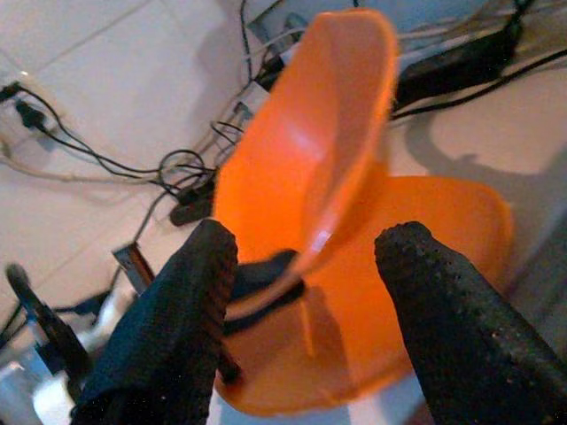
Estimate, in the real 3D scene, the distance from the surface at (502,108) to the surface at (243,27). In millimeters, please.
559 millimetres
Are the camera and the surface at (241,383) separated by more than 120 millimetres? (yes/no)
yes
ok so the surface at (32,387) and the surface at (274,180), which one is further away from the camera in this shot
the surface at (274,180)
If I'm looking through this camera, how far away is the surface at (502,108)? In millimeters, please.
344 millimetres
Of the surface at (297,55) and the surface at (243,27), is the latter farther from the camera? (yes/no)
yes
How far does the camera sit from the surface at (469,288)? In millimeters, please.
68 millimetres
